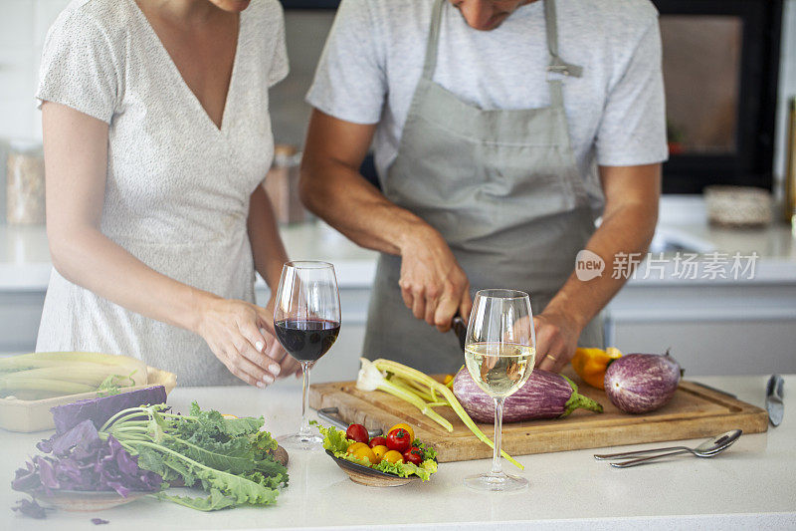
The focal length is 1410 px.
The wine glass with red wine at (305,328) is at a depth of 1.53 metres.
The purple striped eggplant at (525,399) and the wine glass with red wine at (305,328) are 0.27 metres apart.
The z-distance from the camera to the silver spoon at (697,451) is 1.55 metres.
